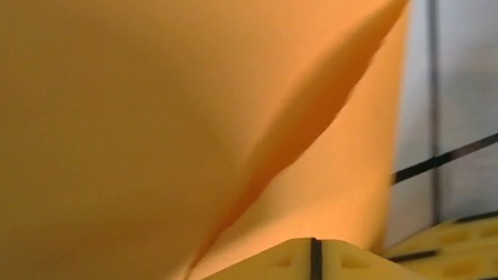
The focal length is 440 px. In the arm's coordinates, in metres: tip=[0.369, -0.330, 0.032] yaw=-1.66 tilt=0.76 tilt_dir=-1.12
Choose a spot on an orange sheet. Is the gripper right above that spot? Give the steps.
Orange sheet: pixel (180, 5)
Where the gripper would land: (258, 228)
Gap right in the picture ~ -0.019 m
Gap up in the picture ~ 0.055 m
Picture right, in the arm's axes = (cos(yaw), sin(yaw)) = (cos(-1.66), sin(-1.66)) = (-0.089, -0.996)
Picture up, in the arm's axes = (-sin(yaw), cos(yaw)) = (0.996, -0.089)
Move = gap right * picture right + gap up * picture up = -0.019 * (-0.089, -0.996) + 0.055 * (0.996, -0.089) = (0.056, 0.014) m
Target = tip + move = (0.369, -0.330) + (0.056, 0.014) = (0.425, -0.316) m
Length of the move = sqrt(0.056**2 + 0.014**2) = 0.058 m
Lined up (within 0.02 m)? 0.058 >= 0.02, so no
